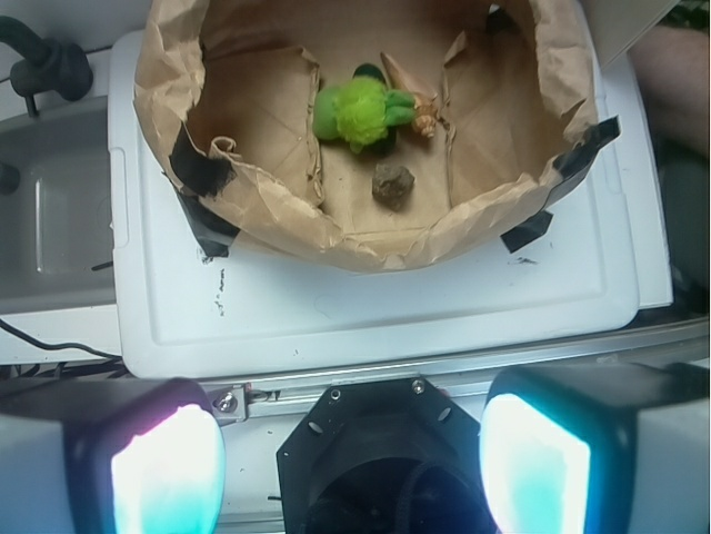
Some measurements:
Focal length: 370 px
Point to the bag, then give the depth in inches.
(266, 217), 6.4 inches

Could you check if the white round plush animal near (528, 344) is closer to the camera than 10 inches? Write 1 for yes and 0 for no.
I can't spot any white round plush animal.

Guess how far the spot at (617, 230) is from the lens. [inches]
11.2 inches.

